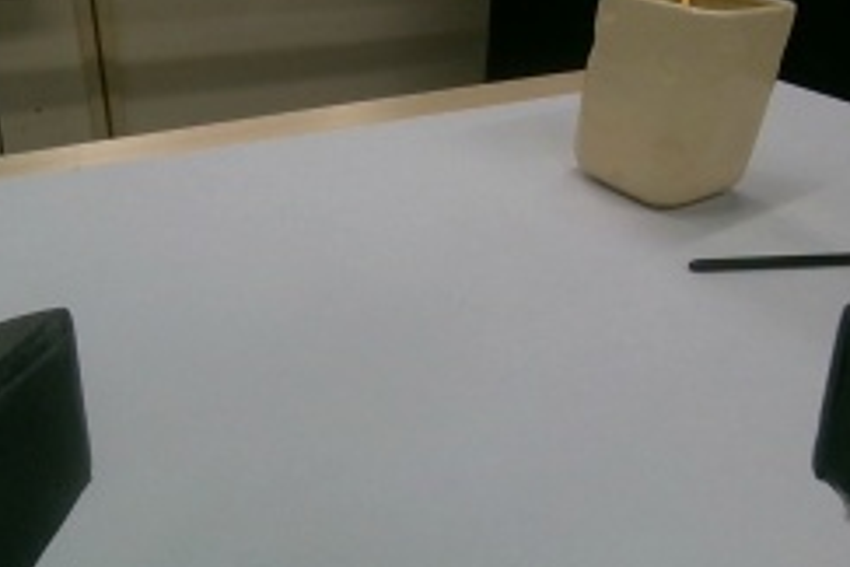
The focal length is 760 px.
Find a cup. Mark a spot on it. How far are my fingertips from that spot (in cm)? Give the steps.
Where the fingertips would meet: at (445, 328), depth ≈ 11.2 cm
Cup: at (687, 61), depth ≈ 38.4 cm
Forward = object depth − fingertip depth = 38.4 − 11.2 = 27.2 cm
Right of the fingertips ≈ 14.9 cm
Down from the fingertips ≈ -12.0 cm
Total distance = √(forward² + right² + down²) = √(27.2² + 14.9² + (-12.0)²) = 33.3 cm
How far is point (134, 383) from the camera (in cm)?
27.7
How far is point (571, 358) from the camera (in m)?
0.304
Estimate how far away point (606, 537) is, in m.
0.226
